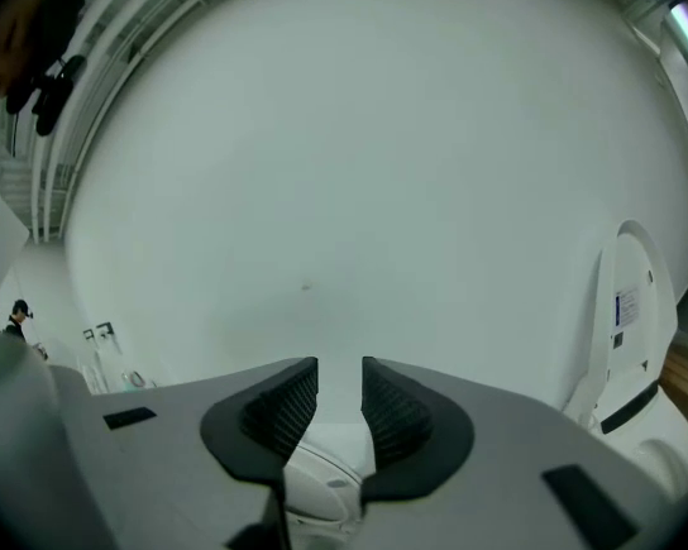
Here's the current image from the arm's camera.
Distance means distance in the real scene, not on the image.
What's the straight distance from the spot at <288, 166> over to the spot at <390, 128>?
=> 26.1 cm.
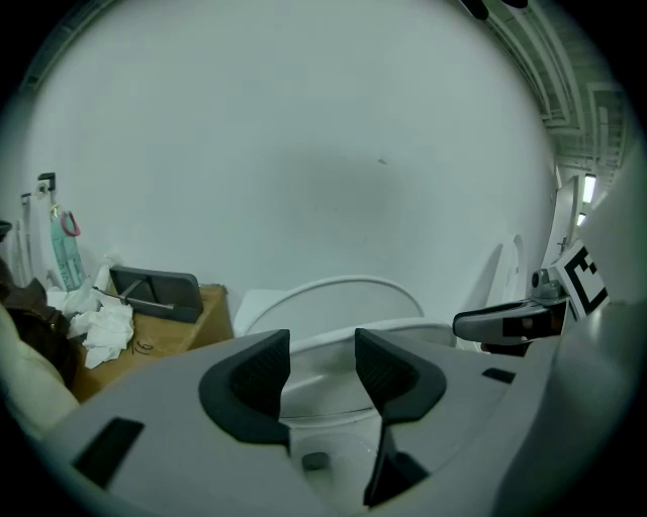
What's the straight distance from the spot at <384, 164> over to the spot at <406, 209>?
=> 15.0 cm.
